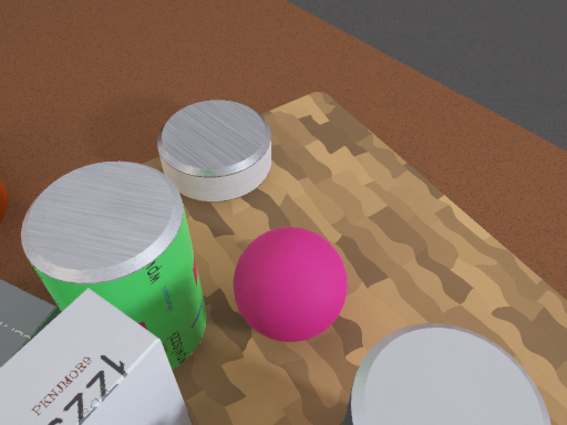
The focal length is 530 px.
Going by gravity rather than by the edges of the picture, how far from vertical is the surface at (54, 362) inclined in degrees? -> 90 degrees.
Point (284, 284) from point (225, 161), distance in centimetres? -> 12.9 centimeters.
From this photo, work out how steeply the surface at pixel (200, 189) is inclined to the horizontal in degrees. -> 90 degrees.
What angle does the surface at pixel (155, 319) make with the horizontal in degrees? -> 90 degrees.
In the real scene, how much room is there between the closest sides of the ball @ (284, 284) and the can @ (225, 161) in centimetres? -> 6.8 centimeters.
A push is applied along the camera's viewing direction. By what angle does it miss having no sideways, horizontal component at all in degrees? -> 40 degrees.
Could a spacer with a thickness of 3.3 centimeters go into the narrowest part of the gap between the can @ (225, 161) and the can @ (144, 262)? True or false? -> True.
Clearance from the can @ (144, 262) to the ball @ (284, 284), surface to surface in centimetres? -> 1.9 centimeters.
